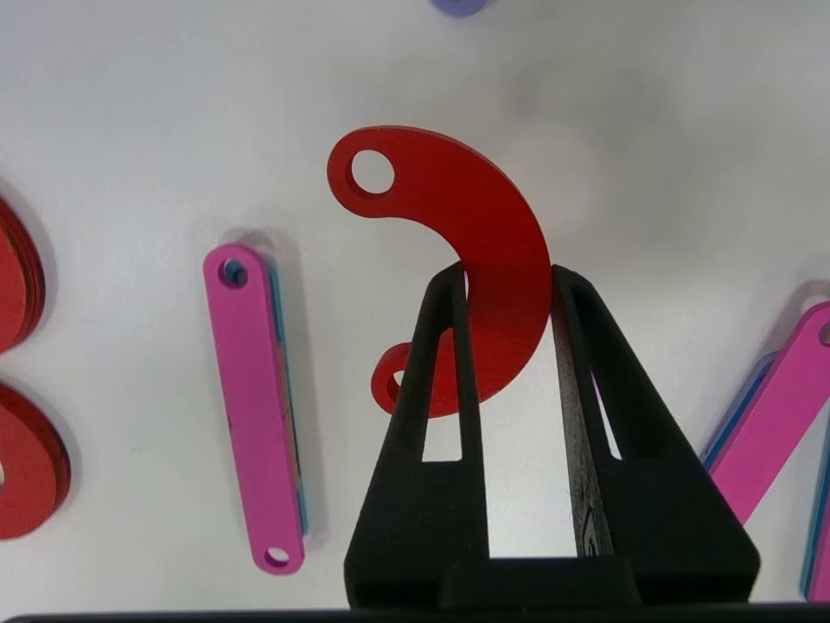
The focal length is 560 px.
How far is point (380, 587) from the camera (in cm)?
6.5
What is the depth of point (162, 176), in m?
0.175
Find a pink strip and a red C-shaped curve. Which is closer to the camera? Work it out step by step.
Pink strip: at (255, 407), depth ≈ 19.1 cm
Red C-shaped curve: at (475, 260), depth ≈ 12.3 cm
Comparison: 12.3 < 19.1
Answer: red C-shaped curve
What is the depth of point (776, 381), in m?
0.174
